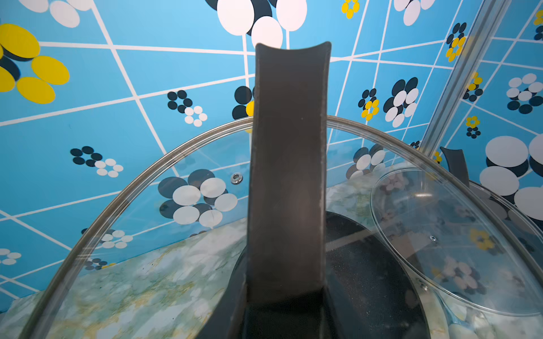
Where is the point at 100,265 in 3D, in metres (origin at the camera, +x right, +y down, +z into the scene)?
(-0.413, 0.227, 0.435)

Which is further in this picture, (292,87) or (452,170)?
(452,170)

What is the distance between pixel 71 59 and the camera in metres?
0.26

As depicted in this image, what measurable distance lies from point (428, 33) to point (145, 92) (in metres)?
0.60

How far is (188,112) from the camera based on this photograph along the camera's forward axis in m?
0.34

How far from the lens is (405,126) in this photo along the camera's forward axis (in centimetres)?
59.7

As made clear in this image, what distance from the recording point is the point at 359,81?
446 millimetres

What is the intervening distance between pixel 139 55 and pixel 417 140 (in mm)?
784

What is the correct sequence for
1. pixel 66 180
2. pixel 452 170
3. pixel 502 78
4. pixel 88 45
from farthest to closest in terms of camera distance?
pixel 502 78, pixel 452 170, pixel 66 180, pixel 88 45

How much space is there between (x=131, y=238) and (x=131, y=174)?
0.17 meters

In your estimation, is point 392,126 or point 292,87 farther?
point 392,126

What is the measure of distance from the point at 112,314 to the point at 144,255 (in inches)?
4.41

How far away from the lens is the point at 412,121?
59.4cm

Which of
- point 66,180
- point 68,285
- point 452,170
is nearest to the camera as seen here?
point 68,285

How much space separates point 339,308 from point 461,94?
2.415ft

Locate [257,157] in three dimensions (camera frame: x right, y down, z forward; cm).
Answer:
(-1.1, -0.1, 8.7)

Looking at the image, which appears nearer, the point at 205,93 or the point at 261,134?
the point at 261,134

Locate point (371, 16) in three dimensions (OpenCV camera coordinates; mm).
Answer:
(179, -265, 374)

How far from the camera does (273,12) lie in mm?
312

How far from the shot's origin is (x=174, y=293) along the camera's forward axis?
0.39m

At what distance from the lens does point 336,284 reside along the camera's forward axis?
76 mm

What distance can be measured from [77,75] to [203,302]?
1.355ft

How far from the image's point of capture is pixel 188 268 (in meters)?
0.43
